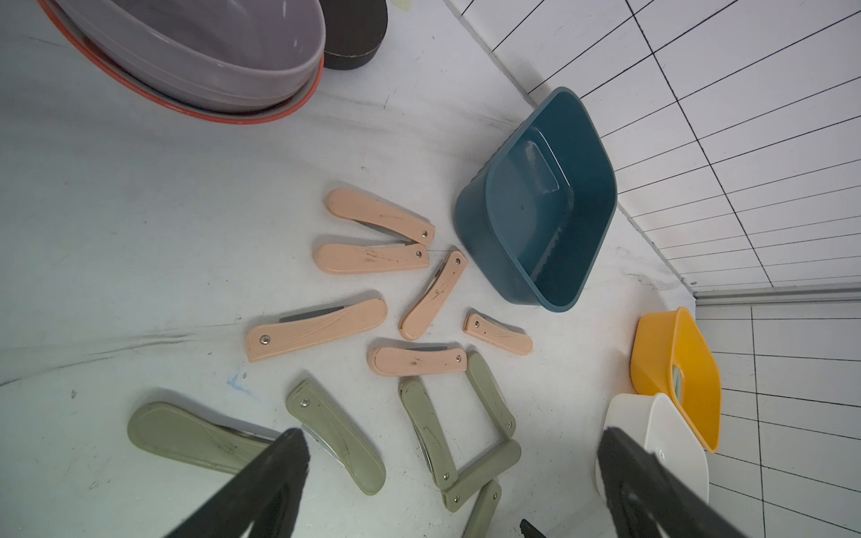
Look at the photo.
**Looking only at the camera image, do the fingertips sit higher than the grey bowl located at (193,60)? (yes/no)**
No

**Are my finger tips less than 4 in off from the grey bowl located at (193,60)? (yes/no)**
No

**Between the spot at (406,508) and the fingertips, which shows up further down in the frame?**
The spot at (406,508)

